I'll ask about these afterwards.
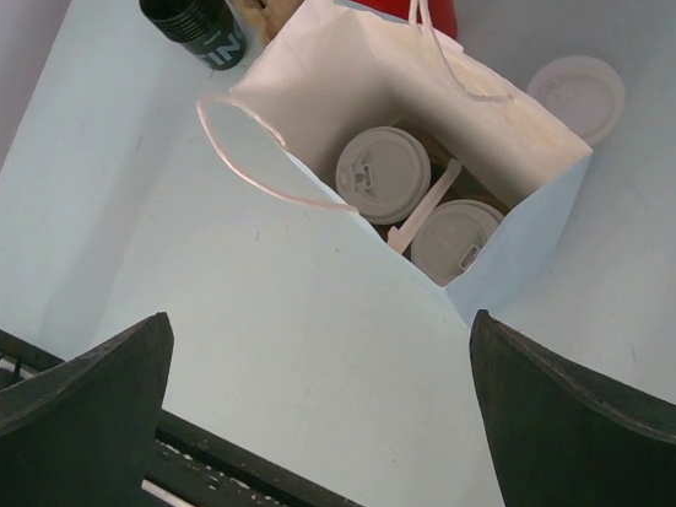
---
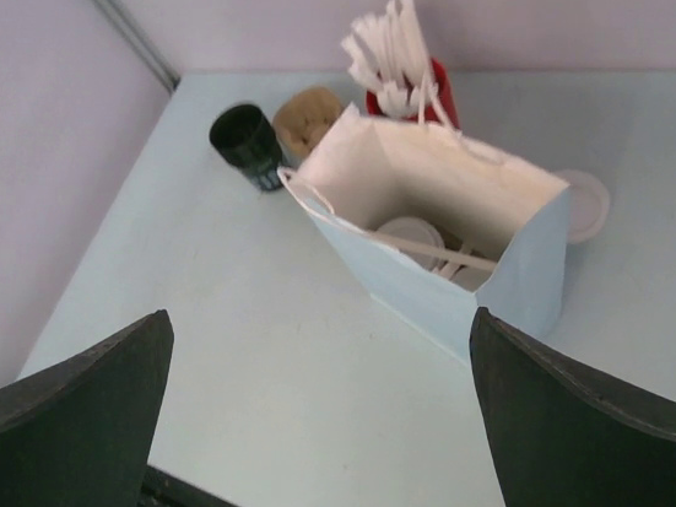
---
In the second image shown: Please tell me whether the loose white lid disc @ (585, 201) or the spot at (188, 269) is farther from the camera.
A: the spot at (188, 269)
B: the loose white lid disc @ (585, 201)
A
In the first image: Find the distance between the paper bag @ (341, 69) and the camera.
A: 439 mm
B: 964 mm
A
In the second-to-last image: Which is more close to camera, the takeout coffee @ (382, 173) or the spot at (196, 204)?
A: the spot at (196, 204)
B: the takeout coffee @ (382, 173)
B
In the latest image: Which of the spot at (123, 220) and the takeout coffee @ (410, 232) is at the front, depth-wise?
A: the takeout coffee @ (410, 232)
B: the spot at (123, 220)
A
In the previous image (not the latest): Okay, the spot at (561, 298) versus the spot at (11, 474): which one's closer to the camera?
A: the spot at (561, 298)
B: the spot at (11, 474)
B
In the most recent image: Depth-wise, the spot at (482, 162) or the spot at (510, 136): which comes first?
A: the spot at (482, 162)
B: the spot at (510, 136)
A
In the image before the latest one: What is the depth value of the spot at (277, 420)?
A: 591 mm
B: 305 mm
A
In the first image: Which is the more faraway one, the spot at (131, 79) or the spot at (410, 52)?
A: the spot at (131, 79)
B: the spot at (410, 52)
A
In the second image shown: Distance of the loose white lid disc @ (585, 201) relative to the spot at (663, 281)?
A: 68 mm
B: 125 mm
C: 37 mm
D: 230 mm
B
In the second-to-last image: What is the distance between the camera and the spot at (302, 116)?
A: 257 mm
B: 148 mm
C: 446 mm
C
